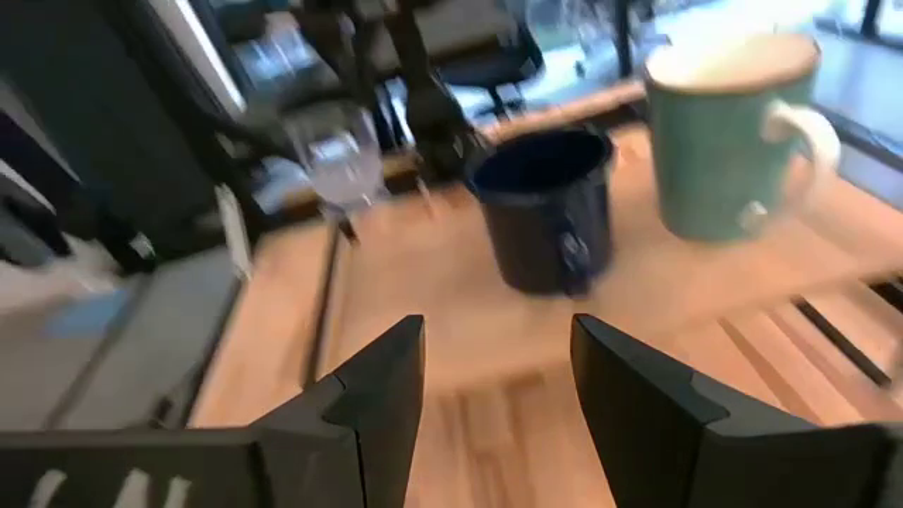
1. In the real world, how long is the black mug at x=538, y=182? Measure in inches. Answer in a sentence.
The overall length of the black mug at x=538, y=182 works out to 4.7 in.
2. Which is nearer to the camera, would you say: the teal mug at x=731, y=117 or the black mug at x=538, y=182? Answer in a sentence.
Between the teal mug at x=731, y=117 and the black mug at x=538, y=182, the one more in the foreground is the teal mug.
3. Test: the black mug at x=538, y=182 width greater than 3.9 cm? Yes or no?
Yes.
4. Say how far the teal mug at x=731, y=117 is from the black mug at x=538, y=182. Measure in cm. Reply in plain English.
Straight-line distance, the teal mug at x=731, y=117 to the black mug at x=538, y=182: 13.7 cm.
